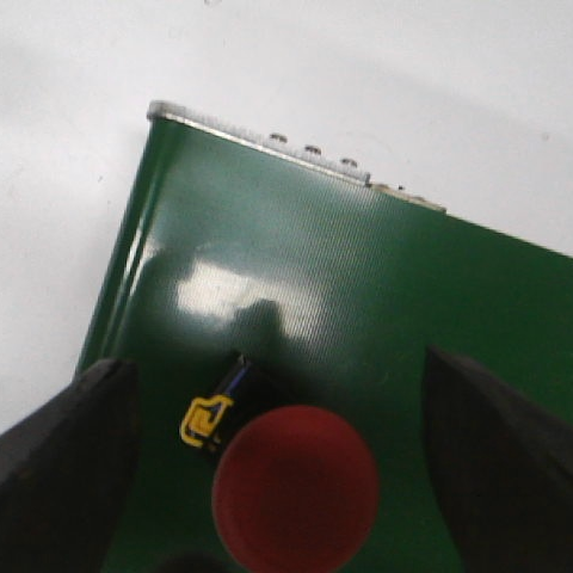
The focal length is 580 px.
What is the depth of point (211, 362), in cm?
20.2
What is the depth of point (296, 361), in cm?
20.8
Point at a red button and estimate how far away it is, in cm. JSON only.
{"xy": [296, 474], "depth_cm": 14.1}
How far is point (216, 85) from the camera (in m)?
0.270
